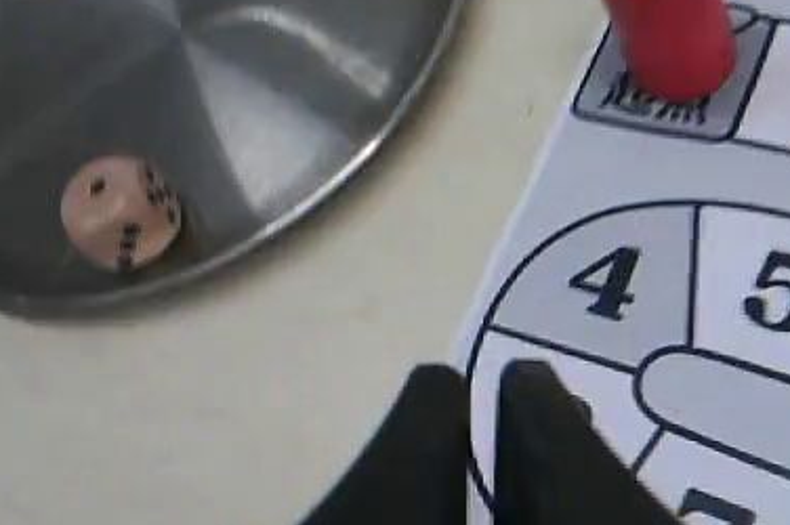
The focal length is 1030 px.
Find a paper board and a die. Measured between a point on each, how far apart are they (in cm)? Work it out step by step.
Paper board: at (786, 82), depth ≈ 32.5 cm
Die: at (122, 213), depth ≈ 33.2 cm
Gap in the image plane ≈ 21.4 cm
Depth gap = 33.2 - 32.5 = 0.7 cm
Straight-line distance = √(gap in the image plane² + depth gap²) = √(21.4² + 0.7²) = 21.4 cm
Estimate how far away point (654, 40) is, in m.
0.305
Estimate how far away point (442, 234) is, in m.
0.338
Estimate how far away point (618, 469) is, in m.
0.090
